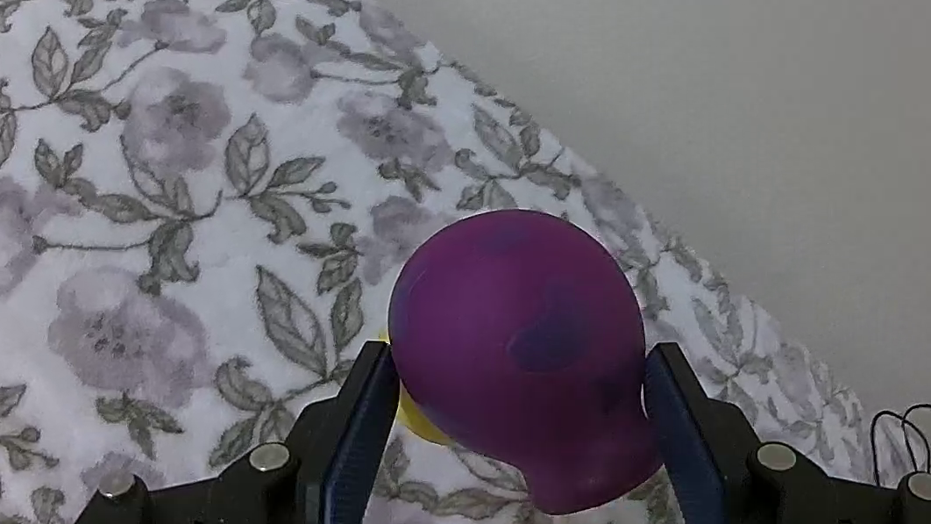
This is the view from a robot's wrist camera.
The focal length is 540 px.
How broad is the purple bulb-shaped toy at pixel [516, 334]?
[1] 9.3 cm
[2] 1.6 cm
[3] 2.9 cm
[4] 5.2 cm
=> 4
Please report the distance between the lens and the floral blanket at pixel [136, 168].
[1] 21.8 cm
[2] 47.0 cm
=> 1
